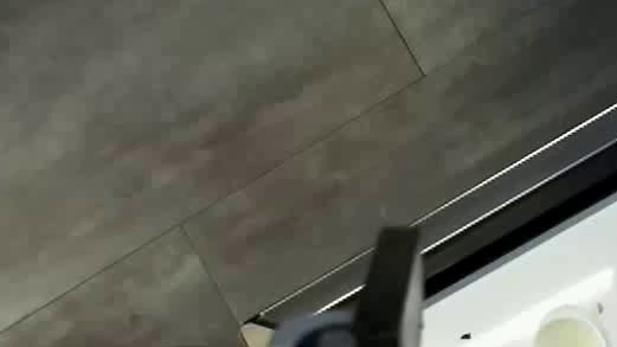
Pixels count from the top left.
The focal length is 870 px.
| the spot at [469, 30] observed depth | 1.28 metres |
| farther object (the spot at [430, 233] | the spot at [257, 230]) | The spot at [257, 230] |
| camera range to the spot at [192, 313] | 1.47 metres |
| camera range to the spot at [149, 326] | 1.49 metres |
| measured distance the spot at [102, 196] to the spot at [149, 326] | 0.22 metres |
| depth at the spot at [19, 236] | 1.56 metres |
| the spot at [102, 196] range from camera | 1.51 metres |
